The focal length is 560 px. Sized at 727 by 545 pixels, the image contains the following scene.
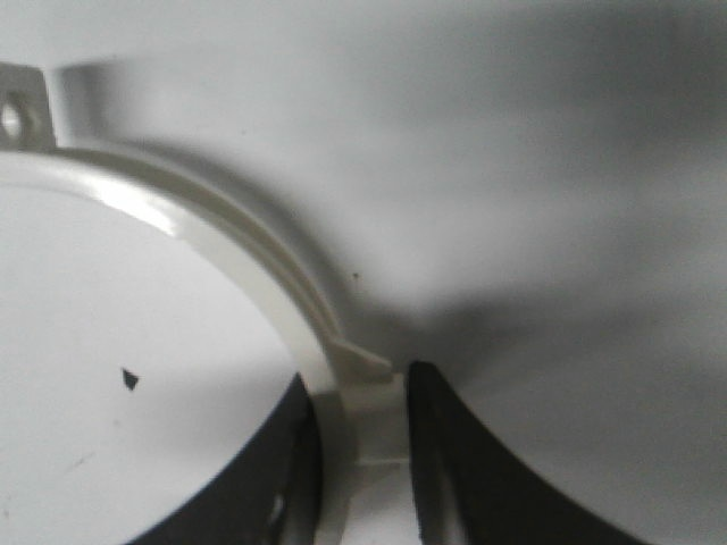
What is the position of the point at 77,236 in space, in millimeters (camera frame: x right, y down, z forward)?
(-64, -5, 128)

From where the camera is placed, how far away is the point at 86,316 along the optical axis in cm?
13.4

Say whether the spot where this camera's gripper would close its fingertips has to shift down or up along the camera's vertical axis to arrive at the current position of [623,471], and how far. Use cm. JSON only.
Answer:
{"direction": "down", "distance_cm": 1.9}

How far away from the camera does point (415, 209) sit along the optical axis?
0.12m

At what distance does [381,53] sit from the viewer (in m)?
0.12

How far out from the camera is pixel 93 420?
5.50 inches

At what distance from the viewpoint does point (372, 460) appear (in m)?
0.10

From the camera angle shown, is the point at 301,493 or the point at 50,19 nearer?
the point at 301,493

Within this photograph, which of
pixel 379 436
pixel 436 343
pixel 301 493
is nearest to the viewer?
pixel 301 493

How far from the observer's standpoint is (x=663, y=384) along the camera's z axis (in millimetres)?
130

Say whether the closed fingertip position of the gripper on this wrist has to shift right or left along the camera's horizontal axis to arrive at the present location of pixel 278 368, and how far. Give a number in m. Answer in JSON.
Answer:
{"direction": "left", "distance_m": 0.022}

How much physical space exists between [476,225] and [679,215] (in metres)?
0.04

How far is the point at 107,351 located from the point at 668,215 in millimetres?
132

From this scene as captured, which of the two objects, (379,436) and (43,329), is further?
(43,329)

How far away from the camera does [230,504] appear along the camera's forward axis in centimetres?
6.9

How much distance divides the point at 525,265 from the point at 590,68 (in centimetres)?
4.3

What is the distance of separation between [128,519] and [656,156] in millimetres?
153

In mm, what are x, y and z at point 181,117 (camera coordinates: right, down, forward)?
(-38, -30, 121)

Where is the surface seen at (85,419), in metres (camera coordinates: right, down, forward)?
(-0.068, 0.040, 0.140)

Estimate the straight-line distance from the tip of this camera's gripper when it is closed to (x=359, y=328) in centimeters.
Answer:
2.1

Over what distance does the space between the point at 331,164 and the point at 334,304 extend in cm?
3.2

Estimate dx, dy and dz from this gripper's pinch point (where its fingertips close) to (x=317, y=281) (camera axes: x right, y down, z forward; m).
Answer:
(-0.013, -0.027, 0.011)

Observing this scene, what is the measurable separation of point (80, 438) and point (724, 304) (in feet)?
0.51

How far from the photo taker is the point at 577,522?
6.3 cm

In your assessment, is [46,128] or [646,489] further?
[646,489]

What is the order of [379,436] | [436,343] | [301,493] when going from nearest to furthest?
[301,493]
[379,436]
[436,343]

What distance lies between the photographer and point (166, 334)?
0.439ft
